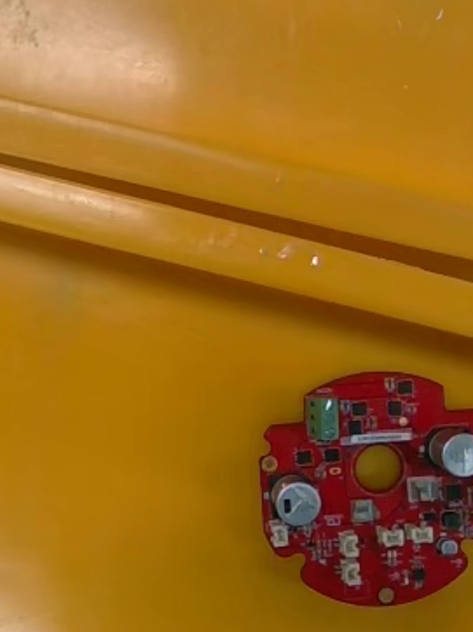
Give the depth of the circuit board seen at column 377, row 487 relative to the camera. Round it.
27 cm
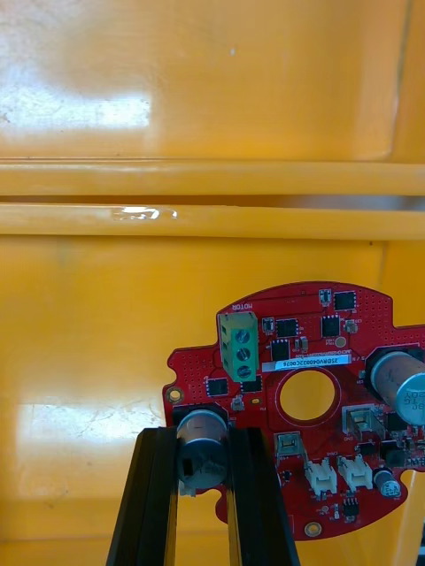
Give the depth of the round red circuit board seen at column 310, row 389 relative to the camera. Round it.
27 cm
